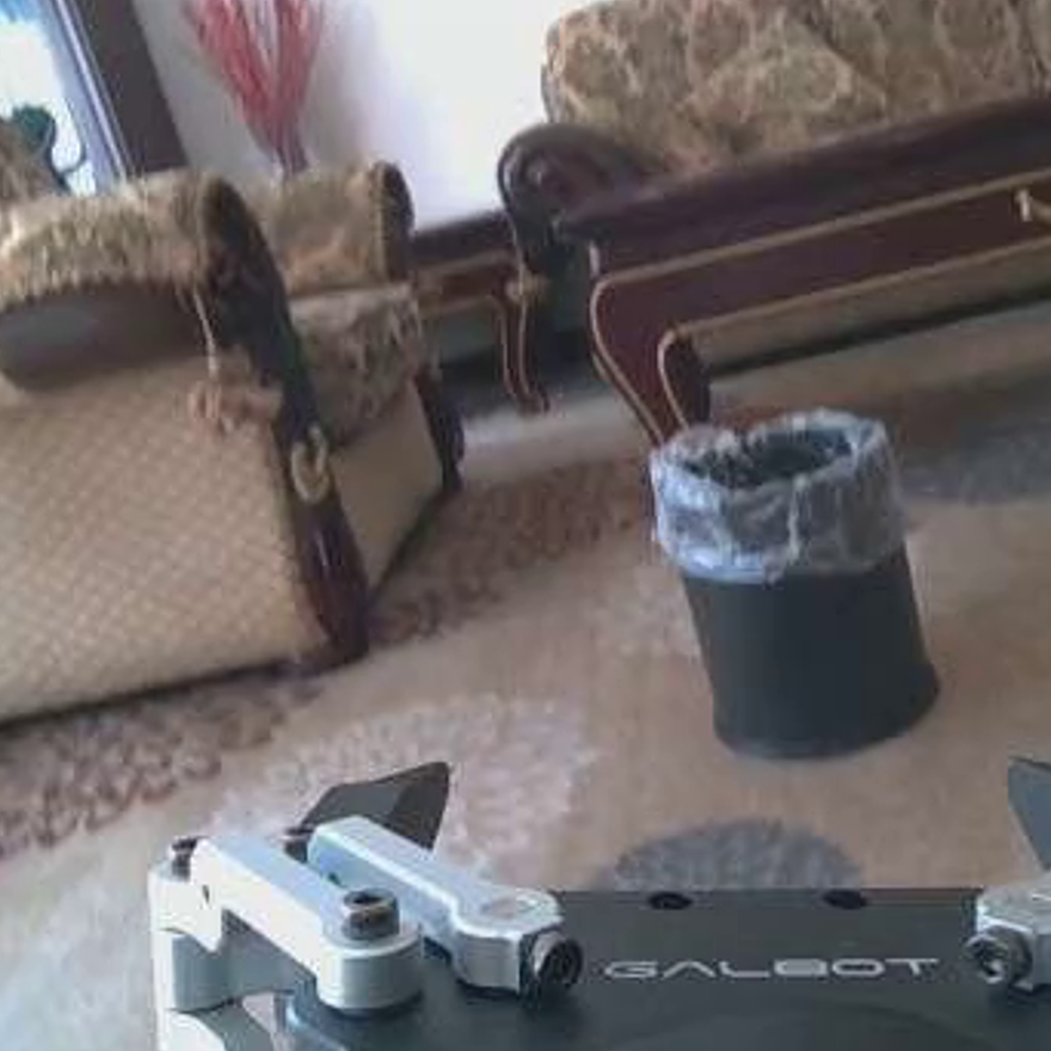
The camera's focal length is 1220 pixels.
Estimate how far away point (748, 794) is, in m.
1.099
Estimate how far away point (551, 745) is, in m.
1.292
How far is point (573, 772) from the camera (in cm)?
121.9
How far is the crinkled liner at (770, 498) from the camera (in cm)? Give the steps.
Real size: about 21.7 cm
Edge pixels: (658, 511), (897, 485)
Size in the image = sqrt((897 - 658)^2 + (511 - 485)^2) = 240 px
Depth = focal length * real size / size in the image = 1220 * 21.7 / 240 = 110.3 cm
